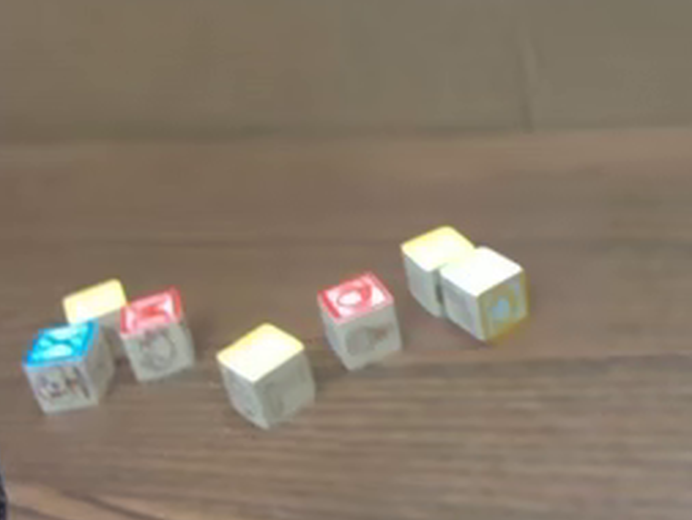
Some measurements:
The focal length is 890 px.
I need the width of the whitish block at (69, 362). Answer in m. 0.040 m
depth from camera for the whitish block at (69, 362)
Answer in m. 0.427 m
i need the depth for the numeral cube at (154, 329)
Answer in m. 0.439 m
